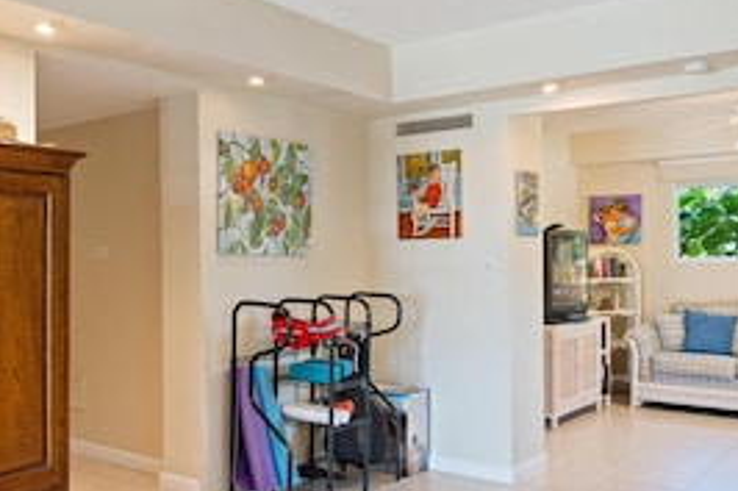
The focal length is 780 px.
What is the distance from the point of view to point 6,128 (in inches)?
97.6

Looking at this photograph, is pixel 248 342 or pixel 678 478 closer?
pixel 248 342

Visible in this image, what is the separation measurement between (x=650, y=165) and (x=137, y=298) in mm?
5743

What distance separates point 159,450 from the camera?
4505mm

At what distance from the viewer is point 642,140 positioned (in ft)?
27.1

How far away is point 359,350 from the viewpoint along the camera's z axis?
177 inches

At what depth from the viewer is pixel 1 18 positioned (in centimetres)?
275

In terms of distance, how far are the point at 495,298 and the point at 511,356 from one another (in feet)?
1.20

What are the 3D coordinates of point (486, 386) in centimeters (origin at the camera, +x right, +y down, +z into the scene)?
(68, 88, 506)

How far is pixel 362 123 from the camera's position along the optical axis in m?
5.41

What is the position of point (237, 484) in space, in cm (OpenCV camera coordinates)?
(-74, 131, 418)

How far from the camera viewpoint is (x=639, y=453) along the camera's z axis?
5.90 metres

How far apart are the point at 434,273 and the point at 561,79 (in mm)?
1463

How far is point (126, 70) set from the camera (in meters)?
3.61

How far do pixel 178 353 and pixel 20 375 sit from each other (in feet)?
5.78

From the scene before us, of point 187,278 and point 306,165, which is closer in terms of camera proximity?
point 187,278

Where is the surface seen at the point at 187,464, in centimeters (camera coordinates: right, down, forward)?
(-100, 119, 411)

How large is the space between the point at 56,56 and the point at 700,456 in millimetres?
4980

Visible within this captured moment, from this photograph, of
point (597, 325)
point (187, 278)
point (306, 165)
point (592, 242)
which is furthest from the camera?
point (592, 242)

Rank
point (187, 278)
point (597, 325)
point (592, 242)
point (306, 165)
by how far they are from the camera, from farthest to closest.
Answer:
1. point (592, 242)
2. point (597, 325)
3. point (306, 165)
4. point (187, 278)

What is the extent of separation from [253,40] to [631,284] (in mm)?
5549

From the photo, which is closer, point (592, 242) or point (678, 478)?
point (678, 478)

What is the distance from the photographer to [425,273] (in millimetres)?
5272
